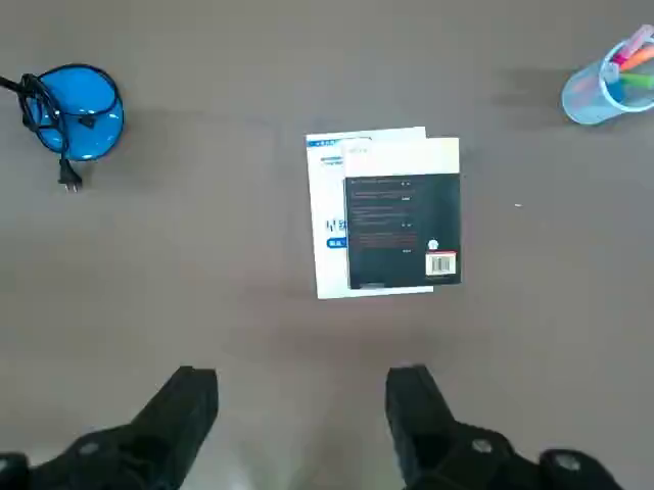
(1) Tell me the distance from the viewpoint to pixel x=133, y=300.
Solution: 0.643 meters.
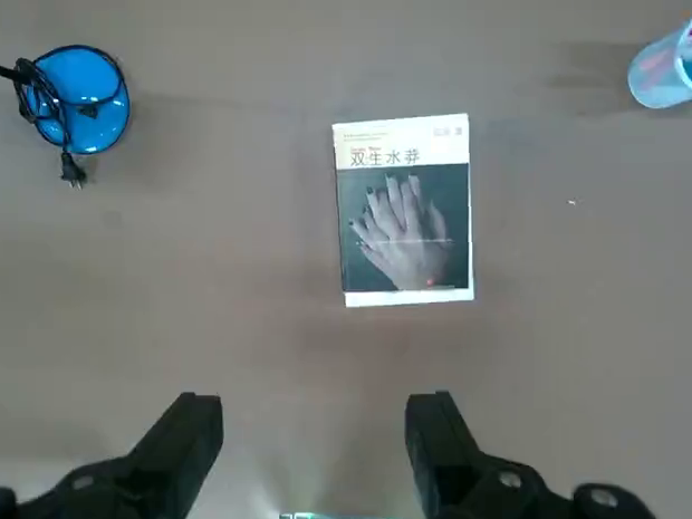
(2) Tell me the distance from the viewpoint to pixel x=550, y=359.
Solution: 0.628 meters.
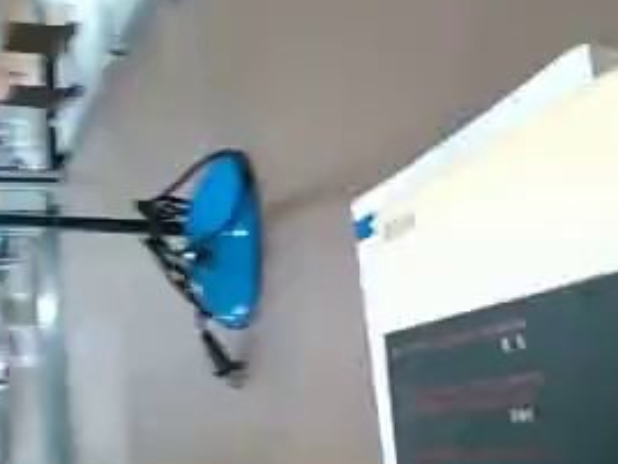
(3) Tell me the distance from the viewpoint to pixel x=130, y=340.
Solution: 1.187 meters.
